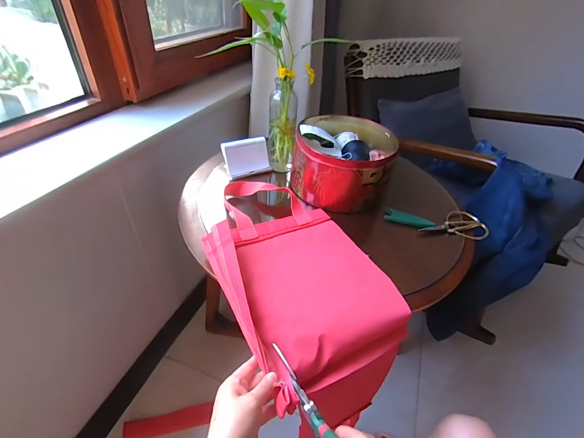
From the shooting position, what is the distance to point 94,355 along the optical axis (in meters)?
0.797

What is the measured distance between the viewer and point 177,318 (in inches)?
38.52

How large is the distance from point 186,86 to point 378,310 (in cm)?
77.5

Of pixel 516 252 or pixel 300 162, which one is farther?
pixel 516 252

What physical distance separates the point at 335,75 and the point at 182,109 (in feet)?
1.687

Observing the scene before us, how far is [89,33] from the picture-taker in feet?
2.108

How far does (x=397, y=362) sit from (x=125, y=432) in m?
0.786

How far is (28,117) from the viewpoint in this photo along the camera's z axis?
0.641 metres

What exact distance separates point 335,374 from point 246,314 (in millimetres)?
144

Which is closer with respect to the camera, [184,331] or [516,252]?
[516,252]

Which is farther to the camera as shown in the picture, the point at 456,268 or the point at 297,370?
the point at 456,268

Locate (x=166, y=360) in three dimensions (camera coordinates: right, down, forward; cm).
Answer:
(-37.0, 42.3, 92.6)

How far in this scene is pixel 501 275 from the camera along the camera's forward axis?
807 mm

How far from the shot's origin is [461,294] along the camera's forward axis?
89.2 centimetres

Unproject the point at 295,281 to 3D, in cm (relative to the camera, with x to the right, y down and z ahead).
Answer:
(0.5, 9.4, 46.1)

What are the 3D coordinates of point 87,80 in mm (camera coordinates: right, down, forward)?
(-438, -297, 694)

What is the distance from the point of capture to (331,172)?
554 mm

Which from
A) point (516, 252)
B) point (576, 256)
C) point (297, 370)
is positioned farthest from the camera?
point (576, 256)

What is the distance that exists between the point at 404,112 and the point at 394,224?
0.777 m

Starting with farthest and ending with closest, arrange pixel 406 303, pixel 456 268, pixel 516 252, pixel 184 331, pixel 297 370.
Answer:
pixel 184 331 > pixel 516 252 > pixel 456 268 > pixel 406 303 > pixel 297 370

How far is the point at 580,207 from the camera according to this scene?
1.098 meters

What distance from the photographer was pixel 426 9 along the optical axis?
1527mm

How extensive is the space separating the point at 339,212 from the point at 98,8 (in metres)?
0.620
